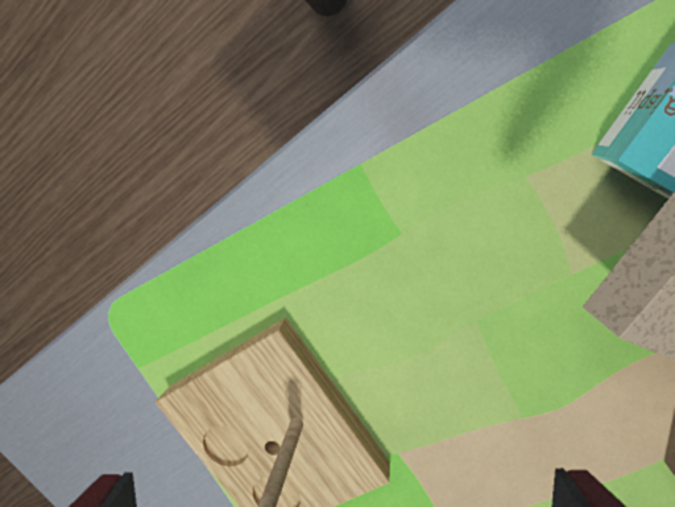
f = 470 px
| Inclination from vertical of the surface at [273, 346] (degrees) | 90 |
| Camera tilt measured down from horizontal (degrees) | 71 |
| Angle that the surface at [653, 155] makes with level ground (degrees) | 0 |
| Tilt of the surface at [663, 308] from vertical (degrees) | 64 |
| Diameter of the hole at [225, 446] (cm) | 3 |
